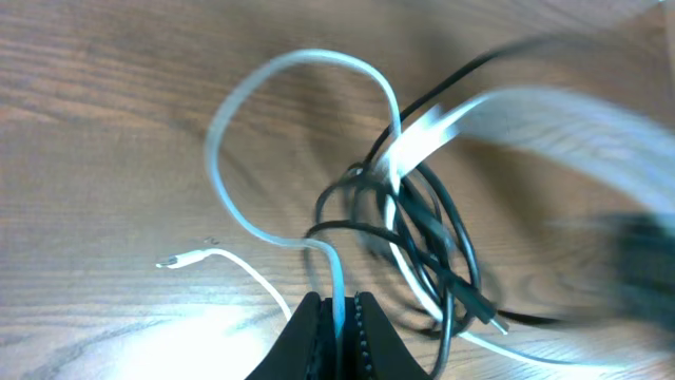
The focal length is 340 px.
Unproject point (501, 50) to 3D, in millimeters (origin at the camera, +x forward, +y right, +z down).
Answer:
(520, 247, -215)

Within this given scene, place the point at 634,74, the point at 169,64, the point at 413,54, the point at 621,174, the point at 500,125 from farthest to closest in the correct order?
the point at 634,74, the point at 621,174, the point at 500,125, the point at 413,54, the point at 169,64

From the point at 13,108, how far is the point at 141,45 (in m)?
0.119

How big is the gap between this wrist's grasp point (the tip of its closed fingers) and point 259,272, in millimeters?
273

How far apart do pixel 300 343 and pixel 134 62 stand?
1.182 feet

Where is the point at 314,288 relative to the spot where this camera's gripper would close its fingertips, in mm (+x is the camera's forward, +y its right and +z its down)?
(277, -27, 73)

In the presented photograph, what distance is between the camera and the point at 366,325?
73mm

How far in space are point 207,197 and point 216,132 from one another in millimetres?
68

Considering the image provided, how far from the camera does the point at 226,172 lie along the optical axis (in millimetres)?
349

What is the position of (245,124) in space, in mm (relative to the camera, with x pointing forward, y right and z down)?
(363, -101, -71)

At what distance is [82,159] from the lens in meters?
0.304

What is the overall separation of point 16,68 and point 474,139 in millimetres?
504

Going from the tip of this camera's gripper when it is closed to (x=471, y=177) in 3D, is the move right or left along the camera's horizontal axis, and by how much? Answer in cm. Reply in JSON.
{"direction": "right", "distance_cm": 18.2}

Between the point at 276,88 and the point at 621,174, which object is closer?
the point at 276,88

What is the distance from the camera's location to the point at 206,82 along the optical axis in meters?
0.352

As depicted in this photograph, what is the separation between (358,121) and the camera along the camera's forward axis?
0.414 metres

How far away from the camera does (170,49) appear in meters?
0.343

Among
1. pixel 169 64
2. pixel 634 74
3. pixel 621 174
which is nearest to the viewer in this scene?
pixel 169 64

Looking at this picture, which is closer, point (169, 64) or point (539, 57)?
point (169, 64)

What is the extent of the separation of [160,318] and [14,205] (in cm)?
15.3

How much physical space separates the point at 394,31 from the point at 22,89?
0.399 m

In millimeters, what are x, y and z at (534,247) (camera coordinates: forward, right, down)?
(498, 284, 83)

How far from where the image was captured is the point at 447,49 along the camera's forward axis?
48.1cm

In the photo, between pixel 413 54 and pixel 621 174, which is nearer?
pixel 413 54

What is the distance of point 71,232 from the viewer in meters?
0.295

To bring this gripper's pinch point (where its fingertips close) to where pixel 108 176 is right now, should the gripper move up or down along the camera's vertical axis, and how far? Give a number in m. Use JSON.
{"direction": "up", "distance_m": 0.046}

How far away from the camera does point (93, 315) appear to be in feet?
0.965
